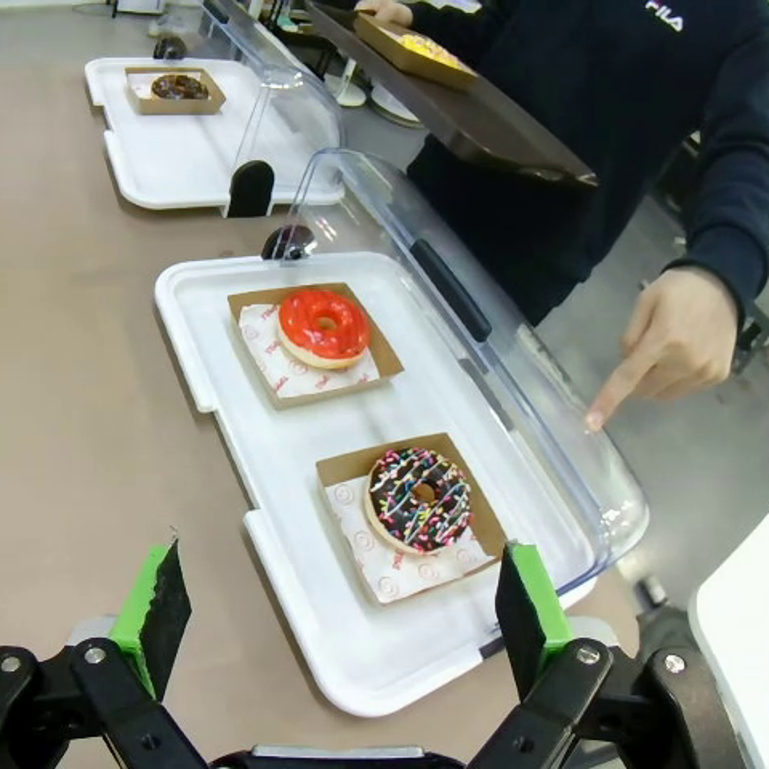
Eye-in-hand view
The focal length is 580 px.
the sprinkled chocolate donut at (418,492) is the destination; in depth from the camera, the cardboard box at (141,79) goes closer
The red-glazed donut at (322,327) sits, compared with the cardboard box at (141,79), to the right in the photo.
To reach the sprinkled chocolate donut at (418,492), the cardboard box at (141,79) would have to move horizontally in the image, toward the right.
